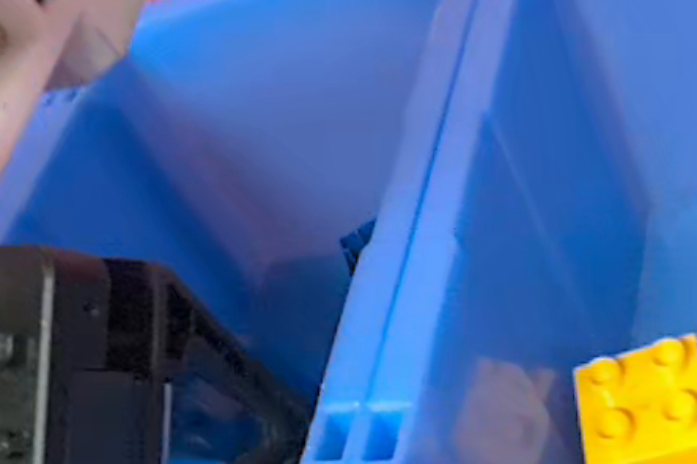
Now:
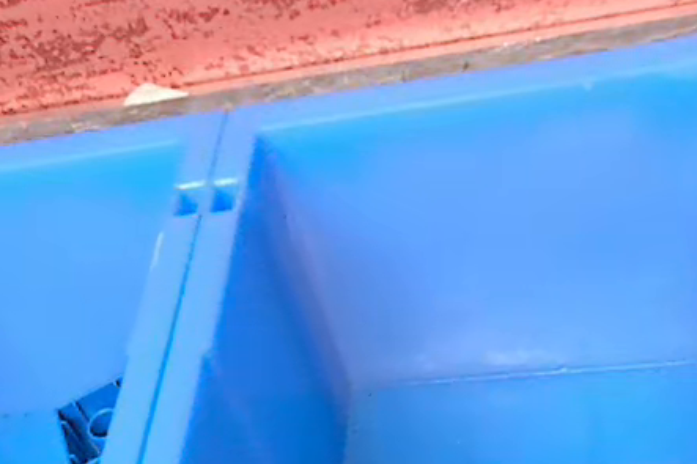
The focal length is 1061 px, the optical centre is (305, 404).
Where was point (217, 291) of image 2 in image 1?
[498, 52]
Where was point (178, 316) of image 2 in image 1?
[458, 83]
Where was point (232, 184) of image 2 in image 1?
out of view
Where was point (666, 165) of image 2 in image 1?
out of view
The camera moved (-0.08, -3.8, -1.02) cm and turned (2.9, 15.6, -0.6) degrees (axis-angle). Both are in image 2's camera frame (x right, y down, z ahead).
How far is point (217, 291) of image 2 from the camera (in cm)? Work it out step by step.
Match in image 1: (498, 52)
Lens distortion: small, but non-square pixels can throw off triangulation
Depth by eye: about 27.2 cm
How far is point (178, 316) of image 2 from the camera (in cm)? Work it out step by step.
Match in image 1: (458, 83)
Lens distortion: small, but non-square pixels can throw off triangulation
Depth by eye: about 26.9 cm
